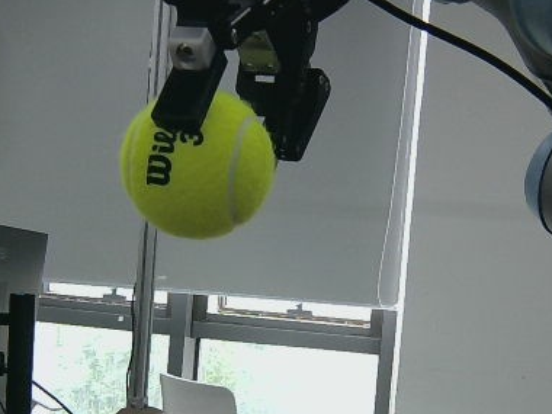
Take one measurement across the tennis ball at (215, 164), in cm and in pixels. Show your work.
Real span: about 6.8 cm
Endpoints: (123, 179), (273, 155)
Apparent span = sqrt((273 - 123)^2 + (179 - 155)^2) = 152 px
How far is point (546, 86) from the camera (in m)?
0.417
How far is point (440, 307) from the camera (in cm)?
238.7
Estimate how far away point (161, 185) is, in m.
0.268
